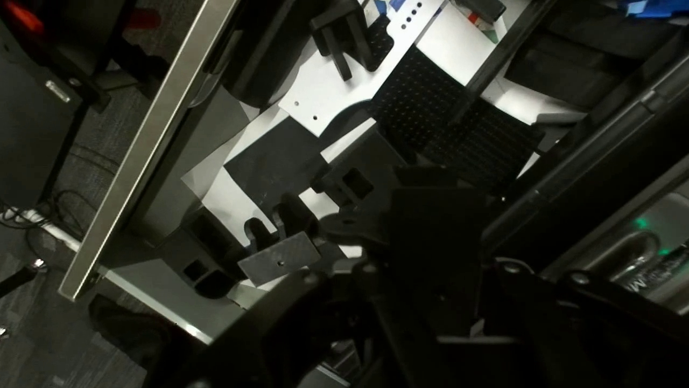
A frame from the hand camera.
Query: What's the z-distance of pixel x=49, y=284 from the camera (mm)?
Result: 1444 mm.
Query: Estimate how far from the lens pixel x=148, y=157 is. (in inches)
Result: 11.7 in.
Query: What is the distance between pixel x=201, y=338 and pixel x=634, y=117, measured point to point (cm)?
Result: 40.0 cm.
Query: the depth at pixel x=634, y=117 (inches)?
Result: 10.2 in.
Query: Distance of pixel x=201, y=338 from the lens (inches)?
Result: 15.1 in.
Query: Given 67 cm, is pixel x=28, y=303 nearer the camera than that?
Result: No.
